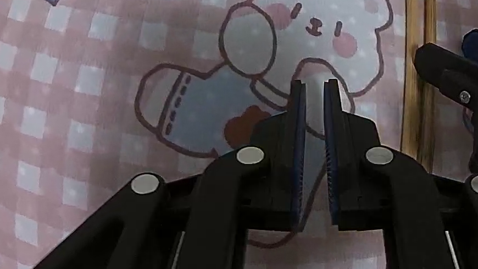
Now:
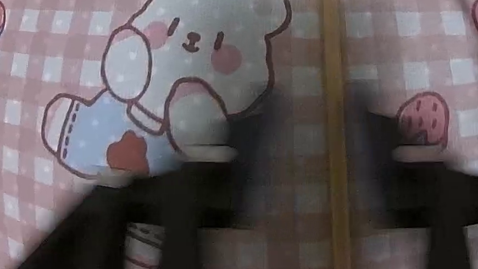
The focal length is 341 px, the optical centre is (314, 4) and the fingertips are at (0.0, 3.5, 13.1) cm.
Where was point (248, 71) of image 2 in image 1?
[362, 57]
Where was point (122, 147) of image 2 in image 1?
[243, 122]
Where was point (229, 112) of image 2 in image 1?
[350, 91]
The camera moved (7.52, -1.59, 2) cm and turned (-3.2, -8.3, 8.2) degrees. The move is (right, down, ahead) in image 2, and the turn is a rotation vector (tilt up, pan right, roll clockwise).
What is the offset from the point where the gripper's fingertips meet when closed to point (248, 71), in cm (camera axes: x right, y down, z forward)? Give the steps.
Match in image 1: (362, 57)
Lens distortion: small
Corrected for the turn = (362, 57) rotated by (3.2, 8.3, -8.2) degrees = (419, 28)
Parallax in x = 419 - 248 = 171 px
Pixels from centre = 419 - 314 = 105 px
Depth = (focal length * move right - pixels from centre * move ahead) / parallax = (341 * 7.52 - 105 * 2) / 171 = (2564.32 - 210) / 171 = 2354.32 / 171 = 13.8 cm
Right of the camera = (x - centre x) * depth / focal length = (248 - 314) * 13.8 / 341 = -2.7 cm
Down from the camera = (y - centre y) * depth / focal length = (71 - 4) * 13.8 / 341 = 2.7 cm
Offset = (right, down, depth) - fingertips = (-2.7, 2.7, 13.8) - (0.0, 3.5, 13.1) = (-2.7, -0.8, 0.7) cm
Between the fingers? maybe
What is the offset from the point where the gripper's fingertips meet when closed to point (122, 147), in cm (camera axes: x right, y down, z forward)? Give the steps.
Match in image 1: (243, 122)
Lens distortion: too large to triangulate
Depth ~ 11.3 cm
Right of the camera ~ -7.8 cm
Down from the camera ~ 5.8 cm
Offset = (right, down, depth) - fingertips = (-7.8, 5.8, 11.3) - (0.0, 3.5, 13.1) = (-7.8, 2.3, -1.8) cm
Between the fingers? no
